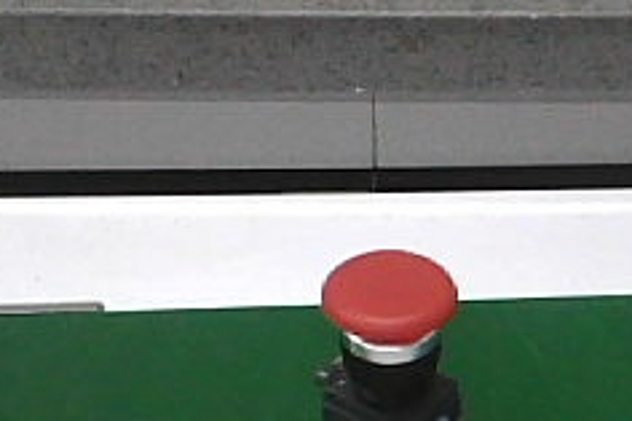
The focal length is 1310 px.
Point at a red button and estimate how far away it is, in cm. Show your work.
Position in the image: (386, 296)
Edges: (322, 297), (456, 297)
Apparent size = 456 - 322 = 134 px
True size ~ 3.7 cm
Distance = focal length * true size / apparent size = 1310 * 3.7 / 134 = 36.2 cm
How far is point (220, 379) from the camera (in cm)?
44.6
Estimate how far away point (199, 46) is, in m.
0.598
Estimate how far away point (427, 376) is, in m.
0.375
